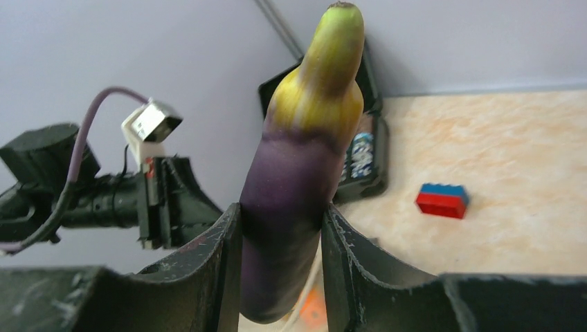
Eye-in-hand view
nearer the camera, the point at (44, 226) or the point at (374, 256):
the point at (374, 256)
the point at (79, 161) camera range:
0.301 metres
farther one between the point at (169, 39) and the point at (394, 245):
the point at (169, 39)
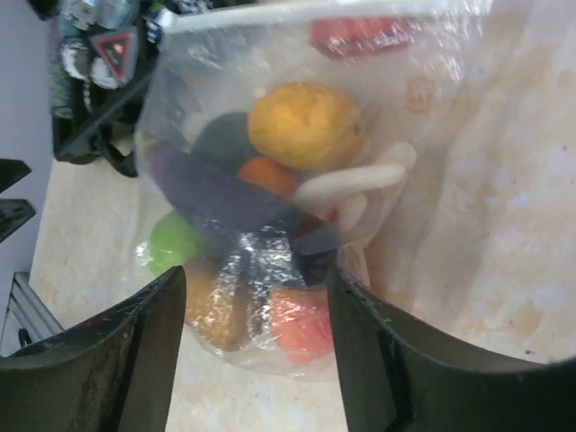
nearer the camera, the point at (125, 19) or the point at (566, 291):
the point at (566, 291)
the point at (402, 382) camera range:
0.071 metres
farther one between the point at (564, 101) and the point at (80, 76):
the point at (80, 76)
